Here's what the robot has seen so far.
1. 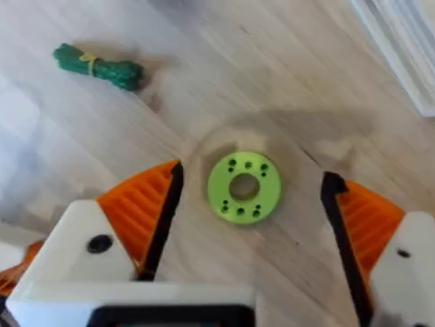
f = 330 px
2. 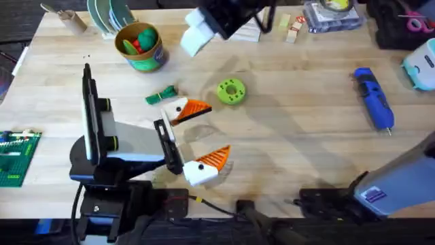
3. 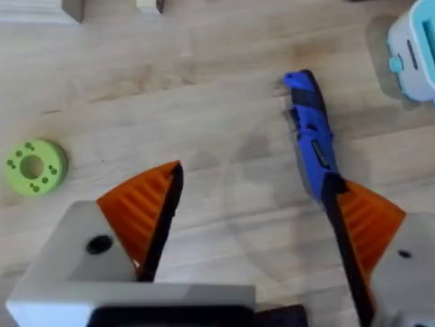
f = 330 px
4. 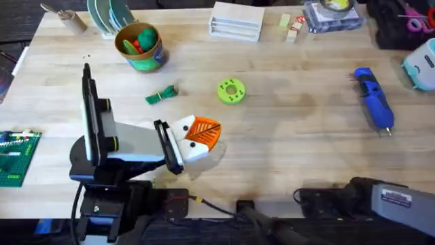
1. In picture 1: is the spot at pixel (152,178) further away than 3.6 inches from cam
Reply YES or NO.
YES
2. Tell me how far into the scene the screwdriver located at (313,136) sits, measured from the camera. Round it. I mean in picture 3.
19 inches
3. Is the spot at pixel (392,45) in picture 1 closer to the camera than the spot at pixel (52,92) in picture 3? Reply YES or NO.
YES
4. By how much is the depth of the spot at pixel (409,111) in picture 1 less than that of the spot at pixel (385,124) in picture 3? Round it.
4 inches
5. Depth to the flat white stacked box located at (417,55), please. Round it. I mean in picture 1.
14 inches
